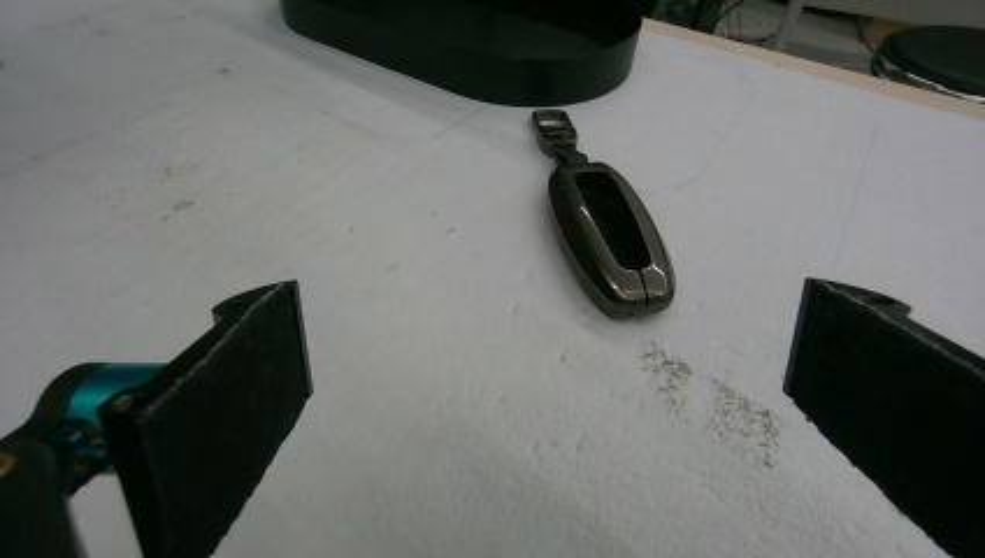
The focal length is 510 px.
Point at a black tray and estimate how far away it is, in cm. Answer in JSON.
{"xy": [428, 40], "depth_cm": 30.4}
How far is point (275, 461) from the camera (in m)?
0.15
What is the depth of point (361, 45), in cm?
34.0
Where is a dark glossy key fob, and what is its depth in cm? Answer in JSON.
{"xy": [607, 229], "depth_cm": 20.4}
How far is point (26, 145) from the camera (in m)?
0.27
